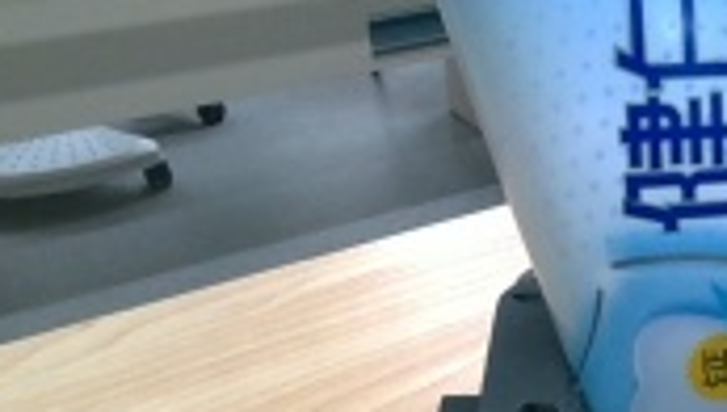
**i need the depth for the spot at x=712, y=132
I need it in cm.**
Approximately 7.6 cm.

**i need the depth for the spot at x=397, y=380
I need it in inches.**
13.2 in or so.

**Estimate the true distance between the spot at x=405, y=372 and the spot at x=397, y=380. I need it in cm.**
Around 0.6 cm, point to point.

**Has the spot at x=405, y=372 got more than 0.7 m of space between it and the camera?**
No.

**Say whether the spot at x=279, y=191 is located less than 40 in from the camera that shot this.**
No.

